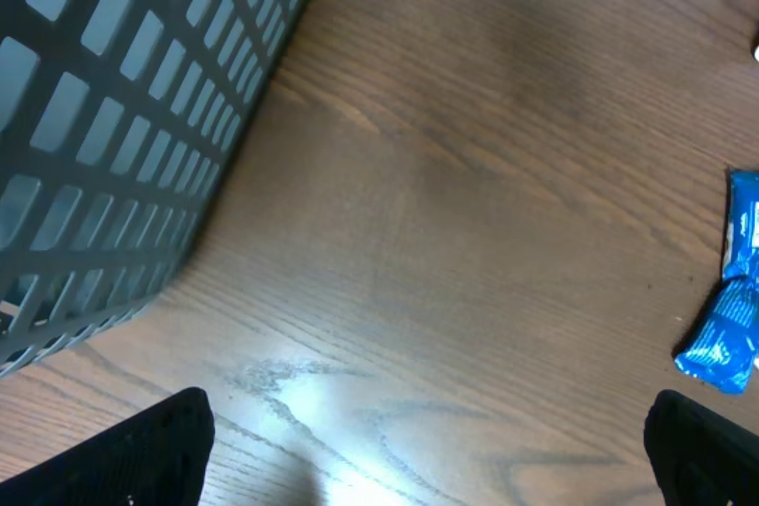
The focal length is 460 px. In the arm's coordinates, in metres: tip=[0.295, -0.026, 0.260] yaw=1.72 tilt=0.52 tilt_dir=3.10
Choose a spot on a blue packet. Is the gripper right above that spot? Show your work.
Blue packet: pixel (752, 300)
Where the gripper would land: (387, 312)
Offset right in the picture ~ 0.294 m
Offset up in the picture ~ 0.012 m
Picture right, in the arm's axes = (cos(yaw), sin(yaw)) = (cos(1.72), sin(1.72)) = (-0.149, 0.989)
Picture up, in the arm's axes = (-sin(yaw), cos(yaw)) = (-0.989, -0.149)
Move = offset right * picture right + offset up * picture up = 0.294 * (-0.149, 0.989) + 0.012 * (-0.989, -0.149) = (-0.056, 0.289) m
Goal = tip + move = (0.295, -0.026) + (-0.056, 0.289) = (0.239, 0.263) m
Distance to move = sqrt((-0.056)**2 + 0.289**2) = 0.294 m
Lined up (within 0.02 m)? 0.294 >= 0.02, so no
